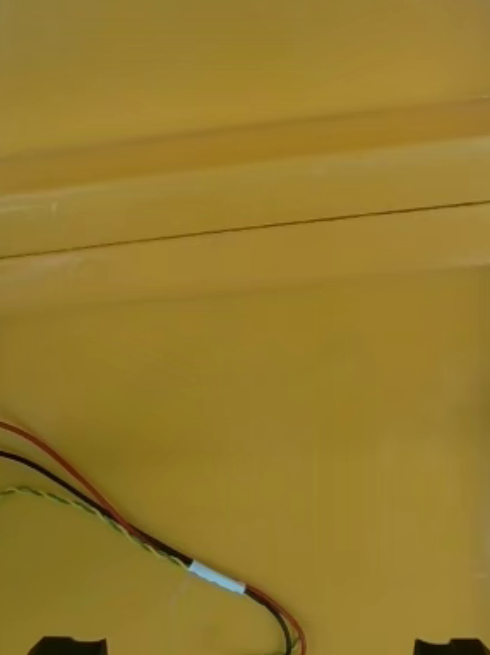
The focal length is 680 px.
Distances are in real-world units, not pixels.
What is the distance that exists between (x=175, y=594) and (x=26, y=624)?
2.63 inches

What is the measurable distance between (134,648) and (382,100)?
241 mm

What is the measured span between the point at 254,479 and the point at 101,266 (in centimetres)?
12.3

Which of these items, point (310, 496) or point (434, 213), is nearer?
point (434, 213)

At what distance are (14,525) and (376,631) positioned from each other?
15.5 centimetres

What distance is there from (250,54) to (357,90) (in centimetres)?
3.5

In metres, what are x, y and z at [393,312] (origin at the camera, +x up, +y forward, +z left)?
(0.005, 0.234, -0.051)

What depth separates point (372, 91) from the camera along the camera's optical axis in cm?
20.9

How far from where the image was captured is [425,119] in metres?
0.195

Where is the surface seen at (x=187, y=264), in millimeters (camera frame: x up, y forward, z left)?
(15, 166, 14)

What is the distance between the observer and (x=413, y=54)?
205 millimetres

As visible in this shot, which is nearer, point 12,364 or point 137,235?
point 137,235

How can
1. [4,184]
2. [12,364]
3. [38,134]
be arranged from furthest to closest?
[12,364], [38,134], [4,184]

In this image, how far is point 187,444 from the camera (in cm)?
25.4

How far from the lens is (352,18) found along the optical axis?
20.2 centimetres

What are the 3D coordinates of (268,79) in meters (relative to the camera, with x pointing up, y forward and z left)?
(0.077, 0.209, -0.007)

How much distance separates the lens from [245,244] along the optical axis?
163 millimetres

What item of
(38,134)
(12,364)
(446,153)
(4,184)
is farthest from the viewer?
(12,364)

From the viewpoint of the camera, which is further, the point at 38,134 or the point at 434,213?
the point at 38,134

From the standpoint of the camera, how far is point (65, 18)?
0.206 m

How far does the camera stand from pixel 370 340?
0.237m

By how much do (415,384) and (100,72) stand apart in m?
0.149

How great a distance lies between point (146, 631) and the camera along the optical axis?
28.6cm
